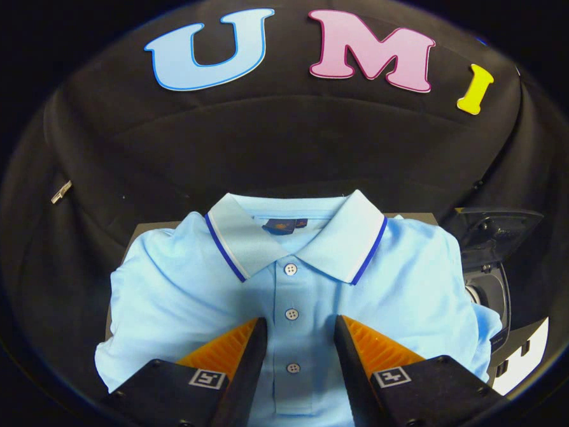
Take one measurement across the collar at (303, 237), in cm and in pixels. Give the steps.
True span ≈ 14.7 cm
Edges: (214, 240), (381, 236)
Apparent span = √((381 − 214)² + (240 − 236)²) = 167 px
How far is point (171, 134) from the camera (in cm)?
43.0
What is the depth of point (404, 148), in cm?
57.8
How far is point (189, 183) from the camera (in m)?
0.601
